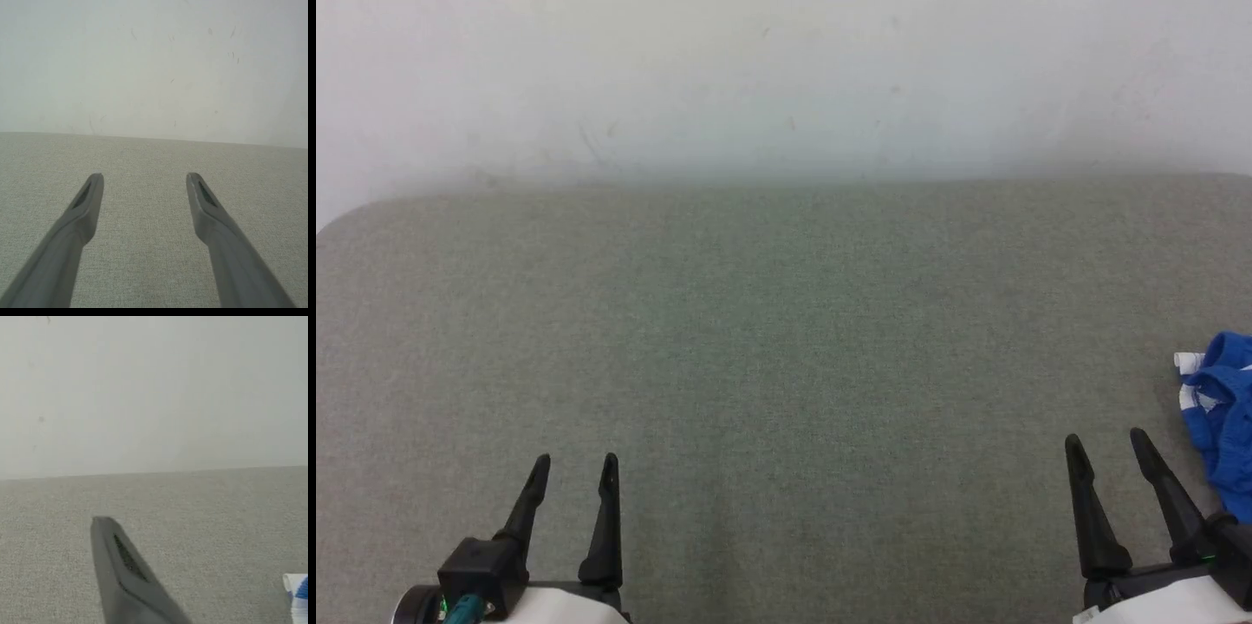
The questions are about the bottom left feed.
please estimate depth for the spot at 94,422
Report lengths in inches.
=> about 25.8 in
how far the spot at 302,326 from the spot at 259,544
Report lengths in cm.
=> about 37.8 cm
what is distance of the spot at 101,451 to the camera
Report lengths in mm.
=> about 678 mm
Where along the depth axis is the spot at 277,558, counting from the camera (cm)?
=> about 37.4 cm
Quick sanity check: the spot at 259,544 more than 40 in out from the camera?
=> no
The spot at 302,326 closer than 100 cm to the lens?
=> yes
